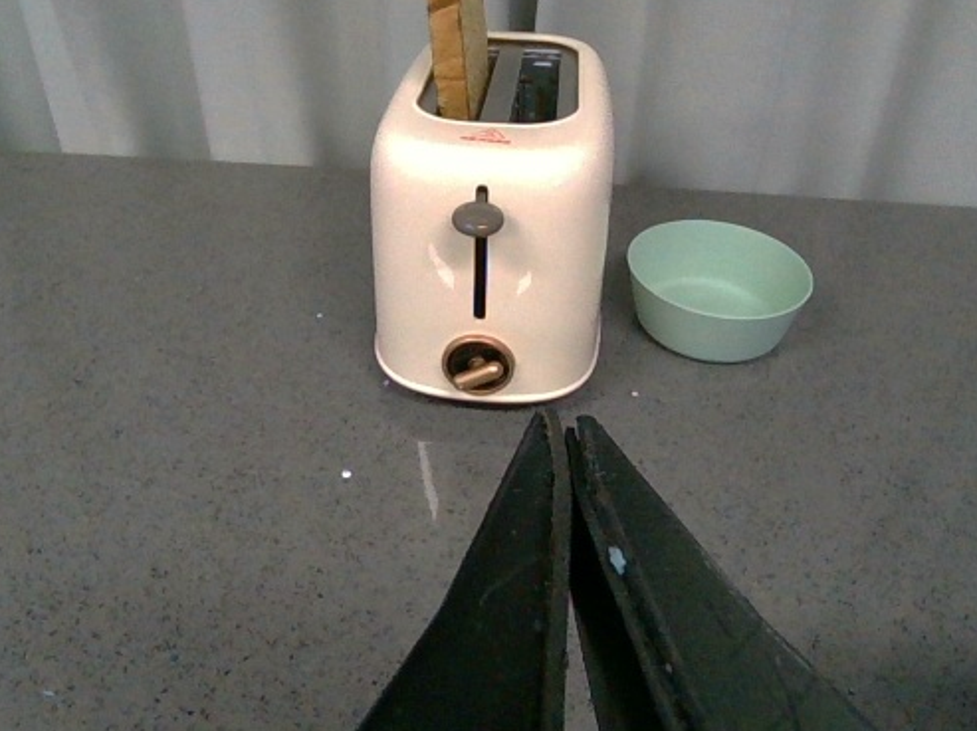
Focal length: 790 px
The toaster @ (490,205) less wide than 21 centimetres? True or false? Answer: true
